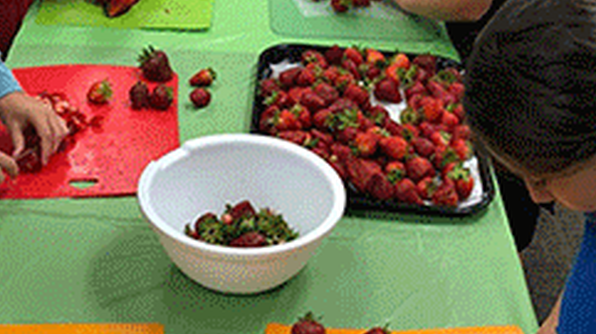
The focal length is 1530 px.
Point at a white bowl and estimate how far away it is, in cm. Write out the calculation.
Pixel: (228, 186)
Edge pixels: (139, 204), (342, 209)
Size in the image = √((342 - 139)² + (209 - 204)²) = 203 px
Real size ≈ 24.8 cm
Distance from the camera = focal length × real size / size in the image = 1530 × 24.8 / 203 = 186.9 cm
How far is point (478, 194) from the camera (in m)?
1.975
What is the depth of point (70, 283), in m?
1.811
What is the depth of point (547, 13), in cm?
149.7
